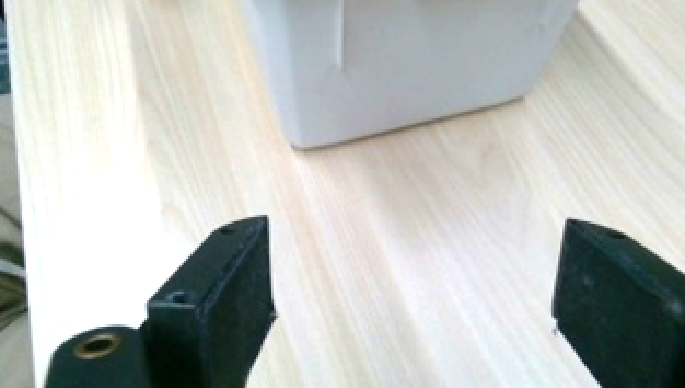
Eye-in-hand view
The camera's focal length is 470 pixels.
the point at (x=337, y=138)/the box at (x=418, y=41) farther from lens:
the point at (x=337, y=138)
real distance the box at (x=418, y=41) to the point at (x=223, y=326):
17.1 cm
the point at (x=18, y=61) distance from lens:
30.0 cm
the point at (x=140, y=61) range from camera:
30.1 cm
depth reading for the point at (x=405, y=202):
25.2 cm
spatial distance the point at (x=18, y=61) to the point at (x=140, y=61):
7.3 cm
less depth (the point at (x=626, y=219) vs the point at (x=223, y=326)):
the point at (x=223, y=326)
